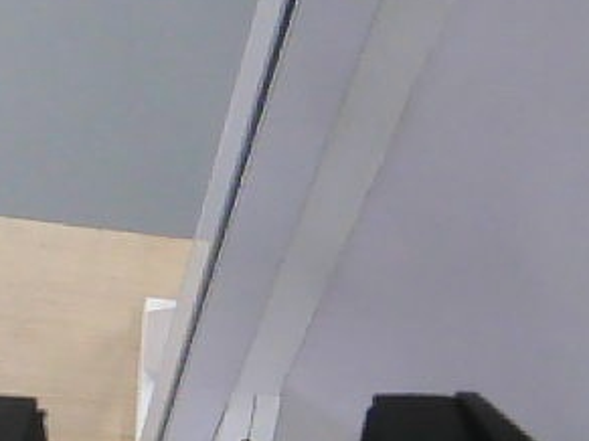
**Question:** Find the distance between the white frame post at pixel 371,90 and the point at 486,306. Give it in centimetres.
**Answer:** Approx. 17.7 cm

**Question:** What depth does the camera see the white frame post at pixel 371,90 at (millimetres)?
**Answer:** Approx. 420 mm

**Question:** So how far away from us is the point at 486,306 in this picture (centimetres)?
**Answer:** Approx. 54.8 cm

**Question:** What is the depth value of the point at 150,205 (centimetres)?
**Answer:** Approx. 150.6 cm

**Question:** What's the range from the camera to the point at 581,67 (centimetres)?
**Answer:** Approx. 41.6 cm

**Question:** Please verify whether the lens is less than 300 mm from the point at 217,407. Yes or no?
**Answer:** No

